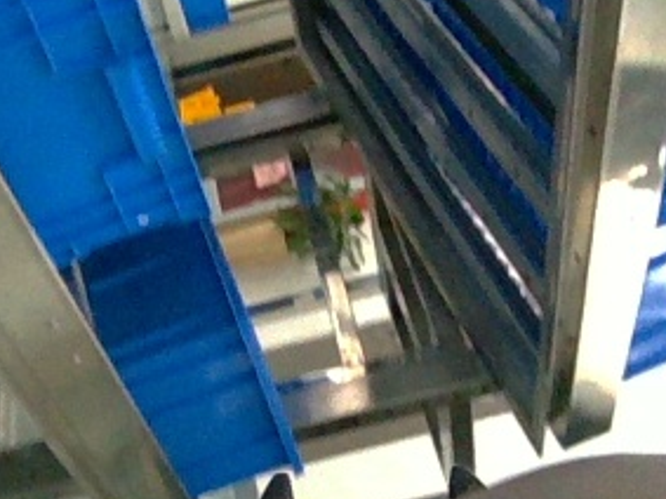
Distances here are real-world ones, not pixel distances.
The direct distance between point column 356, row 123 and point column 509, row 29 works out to 72.3 cm.
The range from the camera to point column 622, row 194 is 87.0 cm.
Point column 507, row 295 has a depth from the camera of 119.8 cm.
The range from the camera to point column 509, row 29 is 92.8 cm.
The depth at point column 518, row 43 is 91.7 cm.
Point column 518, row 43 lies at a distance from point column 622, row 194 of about 17.5 cm.
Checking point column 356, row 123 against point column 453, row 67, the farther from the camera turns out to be point column 356, row 123.
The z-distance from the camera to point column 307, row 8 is 171.1 cm.
